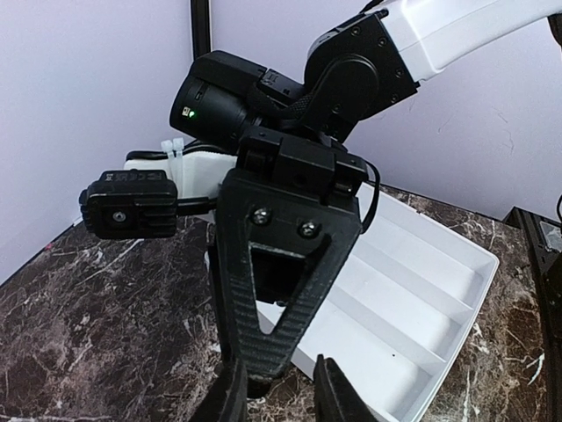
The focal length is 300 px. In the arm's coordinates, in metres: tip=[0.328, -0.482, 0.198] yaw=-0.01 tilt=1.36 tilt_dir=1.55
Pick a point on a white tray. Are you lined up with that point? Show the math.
White tray: at (402, 270)
Spot straight below the gripper: (280, 372)
Gap right in the image ≈ 0.151 m
Gap up in the image ≈ 0.185 m
Image right, in the arm's axes = (cos(yaw), sin(yaw)) = (cos(-0.01), sin(-0.01)) = (1.000, -0.010)
Image up, in the arm's axes = (-sin(yaw), cos(yaw)) = (0.010, 1.000)
Move = gap right × image right + gap up × image up = 0.151 × (1.000, -0.010) + 0.185 × (0.010, 1.000) = (0.153, 0.183) m
Target = tip + move = (0.328, -0.482) + (0.153, 0.183) = (0.481, -0.299) m
Length of the move = √(0.153² + 0.183²) = 0.239 m
Lined up (within 0.02 m)? 0.239 ≥ 0.02, so no
